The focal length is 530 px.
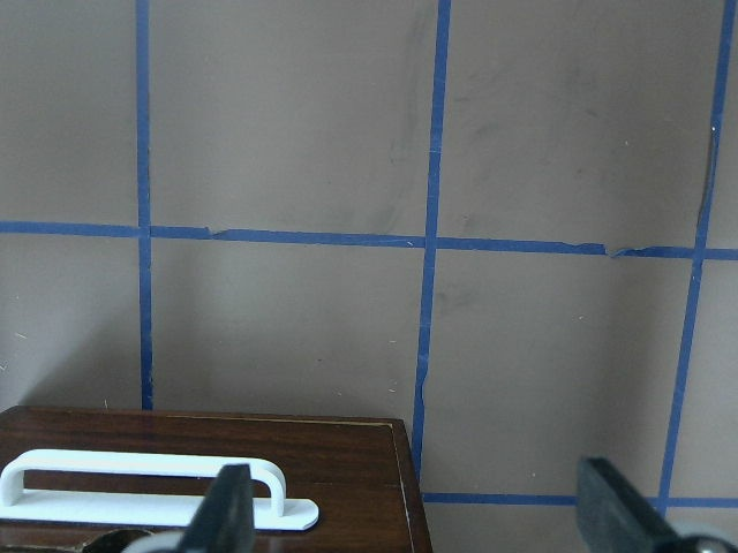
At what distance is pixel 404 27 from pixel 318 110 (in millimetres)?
97

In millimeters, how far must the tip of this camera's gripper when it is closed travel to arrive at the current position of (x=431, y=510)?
381

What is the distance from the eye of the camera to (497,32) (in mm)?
439

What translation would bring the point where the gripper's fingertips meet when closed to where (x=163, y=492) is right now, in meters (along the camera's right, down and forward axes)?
(-0.152, 0.087, 0.195)

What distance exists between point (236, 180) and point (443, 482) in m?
0.331

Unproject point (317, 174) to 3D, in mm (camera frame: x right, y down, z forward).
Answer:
(-49, -84, 452)

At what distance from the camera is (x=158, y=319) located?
46.7 centimetres

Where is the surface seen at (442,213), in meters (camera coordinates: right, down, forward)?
(0.058, -0.051, 0.460)

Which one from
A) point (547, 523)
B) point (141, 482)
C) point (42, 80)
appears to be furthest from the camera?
point (547, 523)

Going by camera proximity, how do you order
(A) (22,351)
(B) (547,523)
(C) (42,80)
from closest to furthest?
1. (C) (42,80)
2. (A) (22,351)
3. (B) (547,523)

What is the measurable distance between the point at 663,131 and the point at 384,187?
0.799 feet

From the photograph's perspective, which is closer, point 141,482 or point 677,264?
point 141,482

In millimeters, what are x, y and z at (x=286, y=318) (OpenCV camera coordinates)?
(-78, 40, 470)

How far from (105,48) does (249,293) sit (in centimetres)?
23.1

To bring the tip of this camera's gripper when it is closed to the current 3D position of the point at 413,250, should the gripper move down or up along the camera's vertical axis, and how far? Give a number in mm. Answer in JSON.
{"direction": "up", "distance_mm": 80}

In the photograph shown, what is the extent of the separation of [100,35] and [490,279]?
38.2cm

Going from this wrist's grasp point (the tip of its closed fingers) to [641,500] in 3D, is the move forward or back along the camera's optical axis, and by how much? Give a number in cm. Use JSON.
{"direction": "back", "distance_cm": 3.9}

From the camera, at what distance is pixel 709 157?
0.459 metres

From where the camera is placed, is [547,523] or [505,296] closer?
[505,296]

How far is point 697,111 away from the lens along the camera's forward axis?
45.3 centimetres

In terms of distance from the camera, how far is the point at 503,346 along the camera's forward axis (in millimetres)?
479

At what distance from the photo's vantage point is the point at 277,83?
44.0 centimetres

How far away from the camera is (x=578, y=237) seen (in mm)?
466

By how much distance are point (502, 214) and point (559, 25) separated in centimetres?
16.2

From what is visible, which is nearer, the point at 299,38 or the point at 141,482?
the point at 141,482

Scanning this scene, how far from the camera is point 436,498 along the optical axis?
49.9 centimetres

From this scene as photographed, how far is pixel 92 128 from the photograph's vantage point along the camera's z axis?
1.445 ft
